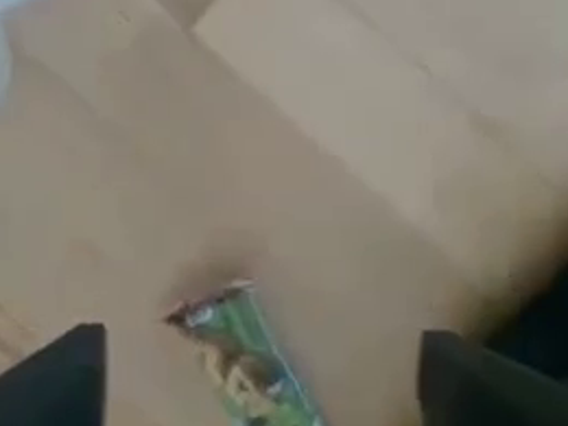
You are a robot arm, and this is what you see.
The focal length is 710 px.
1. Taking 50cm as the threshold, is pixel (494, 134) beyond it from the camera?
No
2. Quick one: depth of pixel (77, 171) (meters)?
Maybe 0.275m.
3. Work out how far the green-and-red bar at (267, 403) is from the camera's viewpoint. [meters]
Maybe 0.300m.
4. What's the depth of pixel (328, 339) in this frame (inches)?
Looks like 11.8in.
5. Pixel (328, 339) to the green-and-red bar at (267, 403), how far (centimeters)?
Just about 3.8cm.
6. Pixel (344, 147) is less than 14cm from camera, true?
No
